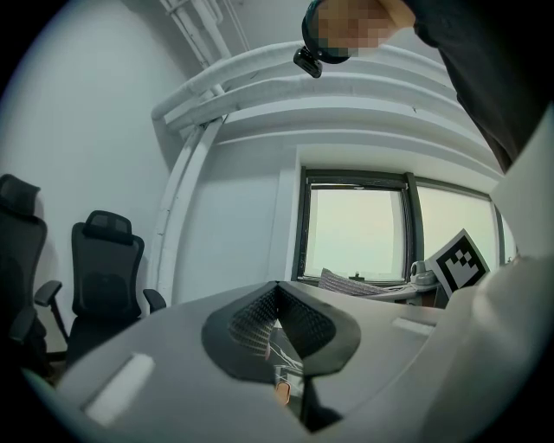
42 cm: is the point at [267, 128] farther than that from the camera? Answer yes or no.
Yes
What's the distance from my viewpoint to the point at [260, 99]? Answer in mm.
638 mm
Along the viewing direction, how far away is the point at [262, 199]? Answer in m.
0.781 m
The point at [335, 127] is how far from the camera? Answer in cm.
78.0 cm
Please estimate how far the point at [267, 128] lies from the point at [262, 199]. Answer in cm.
64.6 cm
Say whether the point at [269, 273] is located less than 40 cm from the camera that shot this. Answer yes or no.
No
